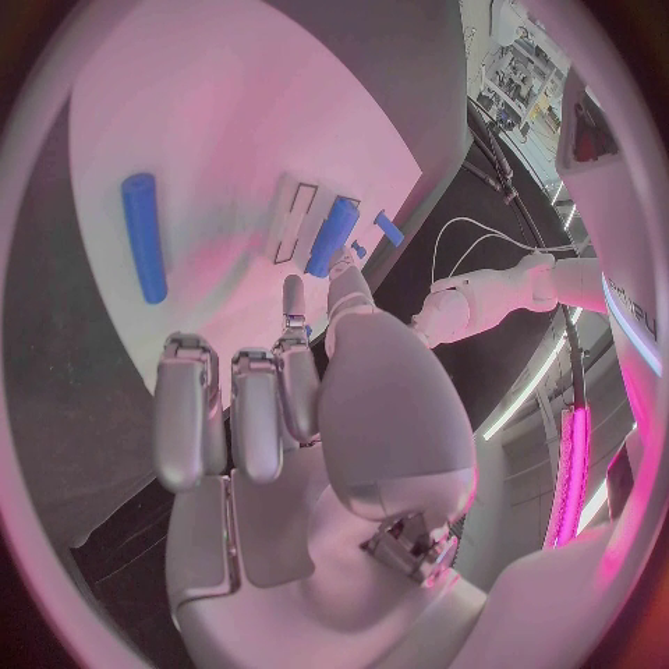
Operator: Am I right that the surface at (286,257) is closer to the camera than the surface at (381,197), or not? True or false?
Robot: true
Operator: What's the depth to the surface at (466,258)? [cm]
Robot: ~56.8 cm
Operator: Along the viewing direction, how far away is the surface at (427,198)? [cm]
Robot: ~41.2 cm
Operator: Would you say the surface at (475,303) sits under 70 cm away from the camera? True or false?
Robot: true
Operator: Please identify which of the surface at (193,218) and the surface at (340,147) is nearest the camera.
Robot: the surface at (193,218)
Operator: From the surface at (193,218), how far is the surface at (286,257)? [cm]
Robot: ~8.1 cm
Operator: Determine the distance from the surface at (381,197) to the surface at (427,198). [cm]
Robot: ~30.9 cm
